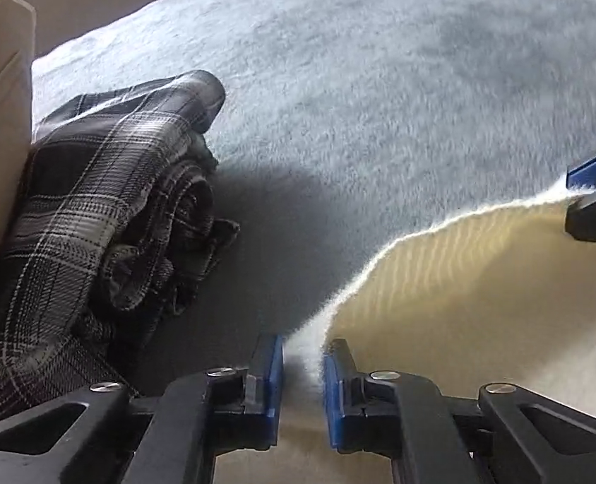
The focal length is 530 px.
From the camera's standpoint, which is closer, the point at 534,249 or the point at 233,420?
the point at 233,420

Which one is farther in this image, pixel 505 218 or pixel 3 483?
pixel 505 218

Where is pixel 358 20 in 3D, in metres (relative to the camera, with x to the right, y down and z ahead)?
(0.050, -0.185, 0.414)

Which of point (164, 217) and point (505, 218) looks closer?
point (505, 218)

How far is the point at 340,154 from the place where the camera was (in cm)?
27.8

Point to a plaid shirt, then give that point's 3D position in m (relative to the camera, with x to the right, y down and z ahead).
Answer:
(117,215), at (-0.064, -0.009, 0.180)

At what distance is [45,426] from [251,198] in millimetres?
196

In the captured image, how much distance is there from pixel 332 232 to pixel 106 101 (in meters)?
0.152

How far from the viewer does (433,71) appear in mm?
323

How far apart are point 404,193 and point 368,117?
0.073 metres

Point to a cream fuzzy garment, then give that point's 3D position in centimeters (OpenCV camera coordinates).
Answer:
(548, 321), at (8.8, 2.8, 17.0)

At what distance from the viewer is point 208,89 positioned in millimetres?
263

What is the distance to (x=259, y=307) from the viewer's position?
0.217 meters

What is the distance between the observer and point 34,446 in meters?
0.077

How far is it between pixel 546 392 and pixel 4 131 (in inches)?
8.78

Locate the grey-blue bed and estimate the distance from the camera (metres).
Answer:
(442, 46), 0.346 metres

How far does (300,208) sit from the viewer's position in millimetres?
255

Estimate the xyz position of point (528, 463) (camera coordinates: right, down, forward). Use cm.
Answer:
(3.4, 3.3, 6.8)

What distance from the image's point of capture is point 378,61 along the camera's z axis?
1.146 feet

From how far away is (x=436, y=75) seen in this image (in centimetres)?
31.8
